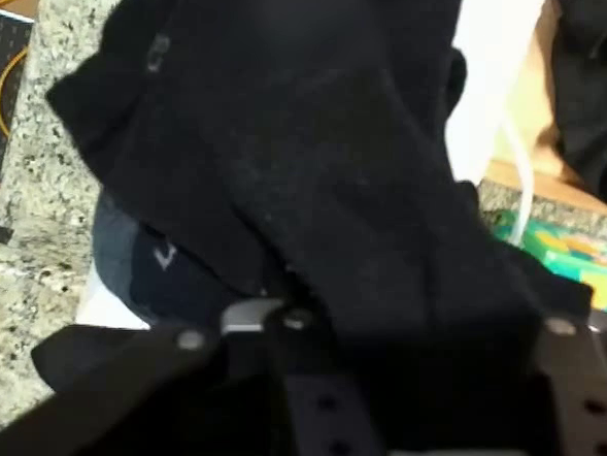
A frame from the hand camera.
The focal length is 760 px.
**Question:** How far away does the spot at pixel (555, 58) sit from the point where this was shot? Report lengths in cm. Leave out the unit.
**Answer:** 65.4

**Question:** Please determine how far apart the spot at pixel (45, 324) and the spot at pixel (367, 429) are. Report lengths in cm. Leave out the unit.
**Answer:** 52.0

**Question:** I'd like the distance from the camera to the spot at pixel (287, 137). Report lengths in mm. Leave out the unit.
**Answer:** 137

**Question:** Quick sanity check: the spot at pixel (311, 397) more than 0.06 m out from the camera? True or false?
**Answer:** True

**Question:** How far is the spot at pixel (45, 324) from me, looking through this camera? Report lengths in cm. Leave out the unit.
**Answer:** 56.9

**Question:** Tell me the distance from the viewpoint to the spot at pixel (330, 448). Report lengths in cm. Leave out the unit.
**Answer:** 9.0

